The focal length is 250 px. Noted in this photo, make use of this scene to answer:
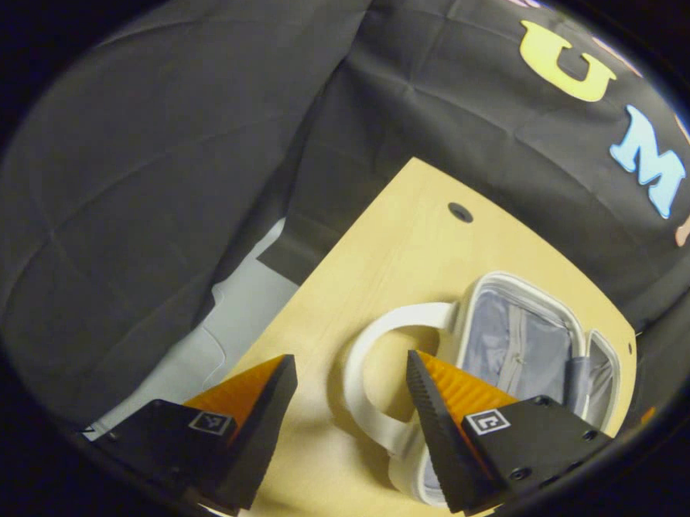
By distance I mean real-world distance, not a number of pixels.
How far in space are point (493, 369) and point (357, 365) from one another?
0.14 meters

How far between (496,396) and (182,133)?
0.66 m

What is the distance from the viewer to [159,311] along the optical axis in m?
0.62

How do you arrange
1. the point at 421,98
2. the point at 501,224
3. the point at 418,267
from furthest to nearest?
the point at 421,98
the point at 501,224
the point at 418,267

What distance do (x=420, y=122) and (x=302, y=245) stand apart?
0.91m

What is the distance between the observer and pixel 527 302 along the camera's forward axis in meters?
0.25

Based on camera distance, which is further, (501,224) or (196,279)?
(196,279)

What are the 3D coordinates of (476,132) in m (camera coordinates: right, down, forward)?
(0.419, -0.460, 0.617)

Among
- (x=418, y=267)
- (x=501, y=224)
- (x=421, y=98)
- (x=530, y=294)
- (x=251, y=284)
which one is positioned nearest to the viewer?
(x=530, y=294)

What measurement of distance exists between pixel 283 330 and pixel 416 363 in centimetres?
14.3

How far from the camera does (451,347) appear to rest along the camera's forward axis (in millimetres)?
186

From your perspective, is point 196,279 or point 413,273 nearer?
point 413,273

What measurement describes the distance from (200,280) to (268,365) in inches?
32.42

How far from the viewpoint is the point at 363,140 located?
0.85m

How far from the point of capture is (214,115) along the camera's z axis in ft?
1.45

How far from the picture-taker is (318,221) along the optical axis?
1.24m

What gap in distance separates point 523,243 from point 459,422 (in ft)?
1.88

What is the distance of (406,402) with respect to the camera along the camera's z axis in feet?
0.64

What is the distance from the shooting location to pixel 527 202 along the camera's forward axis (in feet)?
2.14

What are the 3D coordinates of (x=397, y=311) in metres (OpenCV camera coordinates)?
(0.049, 0.057, 0.225)

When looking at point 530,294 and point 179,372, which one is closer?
point 530,294

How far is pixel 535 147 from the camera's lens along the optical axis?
528mm

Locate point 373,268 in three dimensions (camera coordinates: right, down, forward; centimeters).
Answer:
(3.5, 1.4, 30.9)
